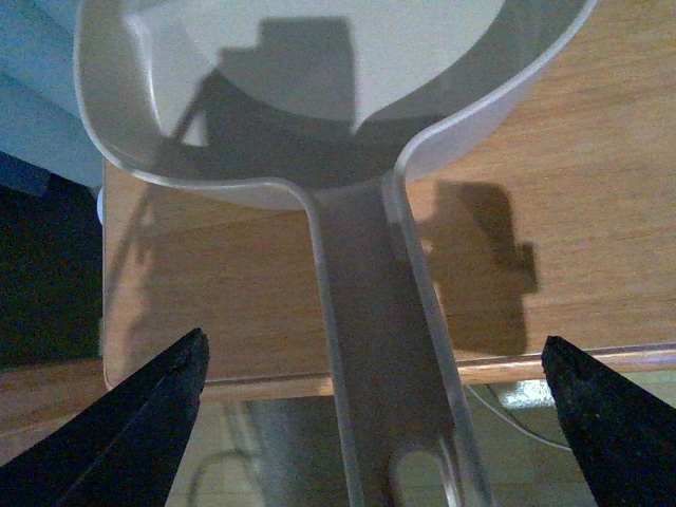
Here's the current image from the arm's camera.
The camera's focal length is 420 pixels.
Q: How far is the dustpan at pixel [318, 95] from me, looking through this camera in centimeters? Leave out the unit.
A: 20.8
Q: How far is the spot at [340, 66] from me, looking through this camera in centimeters? Leave out the unit.
A: 20.7
Q: How far is the spot at [255, 218] from me, looking through this camera in centimeters? Leave out the unit.
A: 20.6
Q: How far is the spot at [506, 165] from me, looking through this camera in centimeters? Leave out the unit.
A: 18.2
